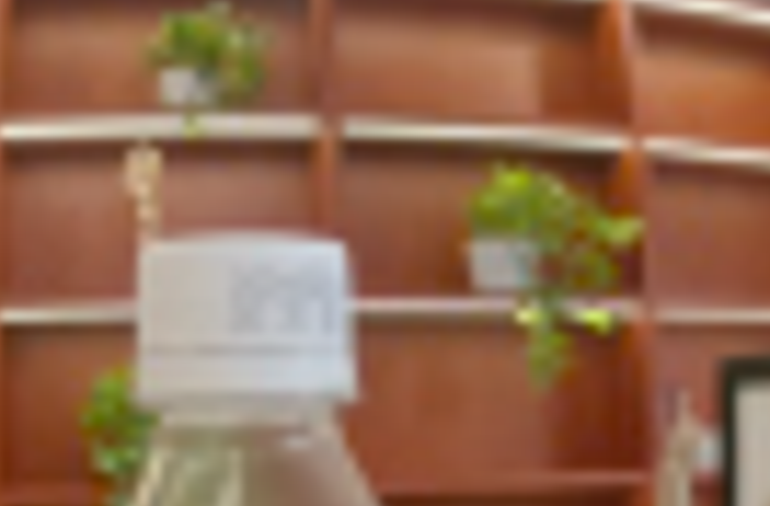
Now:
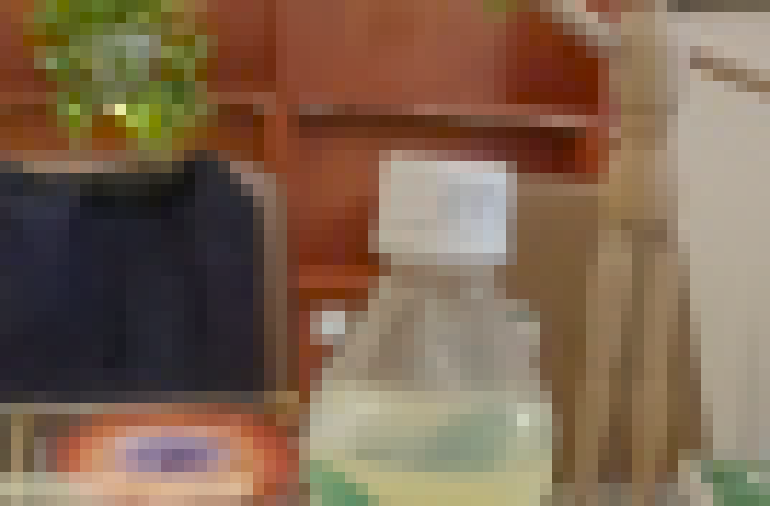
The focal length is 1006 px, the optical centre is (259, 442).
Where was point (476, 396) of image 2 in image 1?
moved
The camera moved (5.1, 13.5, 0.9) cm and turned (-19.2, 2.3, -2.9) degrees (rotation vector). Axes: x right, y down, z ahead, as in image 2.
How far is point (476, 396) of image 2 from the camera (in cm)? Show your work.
In image 1: it moved, so can't triangulate
Depth by eye ≈ 20.7 cm
